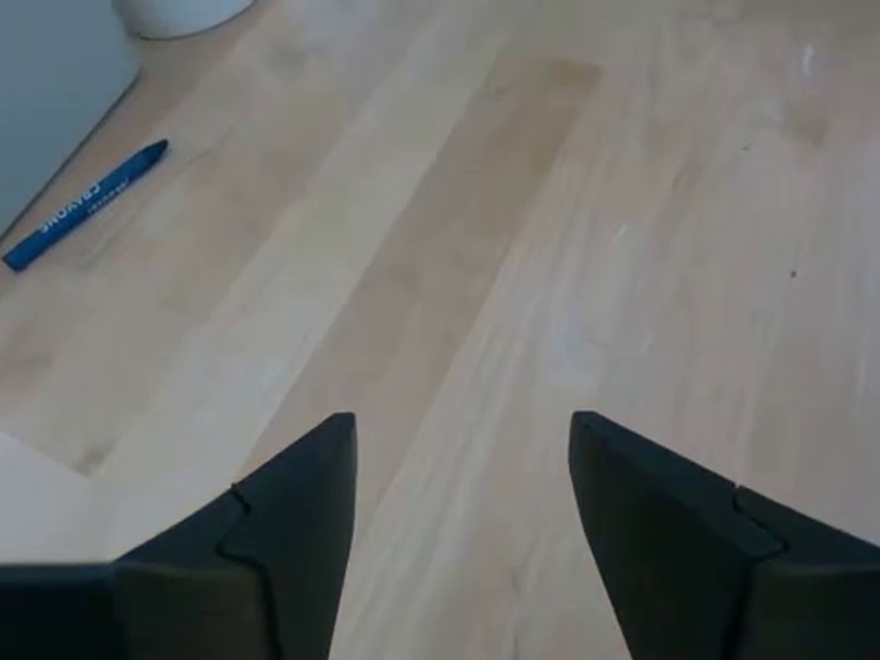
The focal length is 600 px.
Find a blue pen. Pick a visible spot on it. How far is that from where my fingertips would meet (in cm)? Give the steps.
Where the fingertips would meet: at (467, 443), depth ≈ 11.0 cm
Blue pen: at (97, 196), depth ≈ 26.3 cm
Ahead = object depth - fingertip depth = 26.3 - 11.0 = 15.3 cm
Right of the fingertips ≈ -14.9 cm
Down from the fingertips ≈ -8.2 cm
Distance = √(ahead² + right² + down²) = √(15.3² + (-14.9)² + (-8.2)²) = 22.9 cm
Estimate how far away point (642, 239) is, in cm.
21.9
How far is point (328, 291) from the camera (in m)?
0.224
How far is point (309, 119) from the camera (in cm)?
27.8
